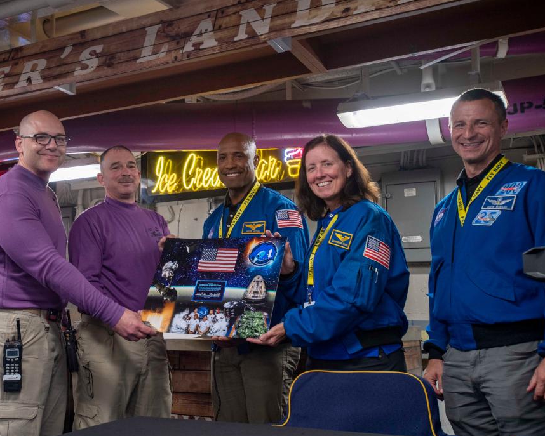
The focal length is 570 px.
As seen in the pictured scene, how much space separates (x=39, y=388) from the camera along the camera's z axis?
8.30 ft

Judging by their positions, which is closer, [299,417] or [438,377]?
[299,417]

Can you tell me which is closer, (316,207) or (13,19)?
(316,207)

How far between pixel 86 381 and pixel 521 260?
2.04m

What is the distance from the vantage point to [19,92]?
11.0ft

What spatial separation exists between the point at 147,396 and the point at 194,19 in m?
1.96

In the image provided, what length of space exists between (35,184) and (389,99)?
8.95 ft

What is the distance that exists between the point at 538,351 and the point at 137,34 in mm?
2482

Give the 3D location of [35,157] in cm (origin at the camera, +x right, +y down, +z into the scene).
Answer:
(-116, -30, 278)

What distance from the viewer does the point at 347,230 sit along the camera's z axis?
2.28 metres

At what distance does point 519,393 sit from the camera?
196 cm

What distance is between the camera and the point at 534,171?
85.6 inches

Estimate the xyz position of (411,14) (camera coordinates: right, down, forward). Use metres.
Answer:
(0.60, -0.88, 2.44)

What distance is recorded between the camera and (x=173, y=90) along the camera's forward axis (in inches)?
140

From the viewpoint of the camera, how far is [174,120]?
16.3 ft

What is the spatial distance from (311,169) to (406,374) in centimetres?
107

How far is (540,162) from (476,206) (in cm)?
403

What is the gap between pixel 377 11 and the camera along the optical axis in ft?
8.15

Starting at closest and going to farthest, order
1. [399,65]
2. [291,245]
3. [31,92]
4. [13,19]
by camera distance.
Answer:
1. [291,245]
2. [31,92]
3. [13,19]
4. [399,65]

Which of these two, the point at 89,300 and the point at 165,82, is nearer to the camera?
the point at 89,300

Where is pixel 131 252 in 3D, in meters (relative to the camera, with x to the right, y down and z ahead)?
(-0.73, 0.18, 2.91)

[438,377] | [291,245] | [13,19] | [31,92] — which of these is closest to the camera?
[438,377]

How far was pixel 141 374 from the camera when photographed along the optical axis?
2861 mm
